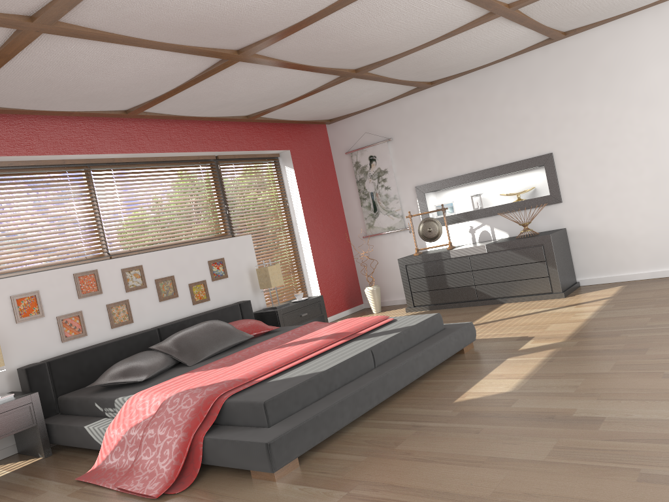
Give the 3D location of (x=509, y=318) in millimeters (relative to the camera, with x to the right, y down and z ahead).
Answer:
(1507, 583, 4995)

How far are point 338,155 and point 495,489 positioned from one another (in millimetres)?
5734

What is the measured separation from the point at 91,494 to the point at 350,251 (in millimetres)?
4936

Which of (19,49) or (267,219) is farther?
(267,219)

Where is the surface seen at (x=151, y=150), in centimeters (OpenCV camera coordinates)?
(-168, -92, 534)

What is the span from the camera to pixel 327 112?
6280mm

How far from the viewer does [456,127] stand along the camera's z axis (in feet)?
21.0

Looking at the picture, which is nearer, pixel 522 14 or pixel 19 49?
pixel 19 49

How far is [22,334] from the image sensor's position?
415 cm

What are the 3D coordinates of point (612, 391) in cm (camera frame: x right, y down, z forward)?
(135, 68, 282)

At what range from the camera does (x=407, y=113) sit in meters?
6.73

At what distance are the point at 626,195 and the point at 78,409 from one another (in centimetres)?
500

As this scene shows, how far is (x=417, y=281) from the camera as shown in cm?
634

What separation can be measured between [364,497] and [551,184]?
445 cm

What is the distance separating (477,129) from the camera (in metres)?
6.24

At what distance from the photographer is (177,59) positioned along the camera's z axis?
381 centimetres

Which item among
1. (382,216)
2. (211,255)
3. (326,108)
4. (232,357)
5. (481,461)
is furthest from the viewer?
(382,216)

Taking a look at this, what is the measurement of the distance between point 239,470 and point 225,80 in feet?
9.58

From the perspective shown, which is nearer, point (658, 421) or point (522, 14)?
point (658, 421)

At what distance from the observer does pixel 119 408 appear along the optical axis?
3.57 metres

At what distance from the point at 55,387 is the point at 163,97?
7.62 feet

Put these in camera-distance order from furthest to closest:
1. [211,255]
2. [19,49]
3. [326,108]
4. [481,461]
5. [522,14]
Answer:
[326,108] > [211,255] > [522,14] > [19,49] > [481,461]

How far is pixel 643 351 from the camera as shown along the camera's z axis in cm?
332
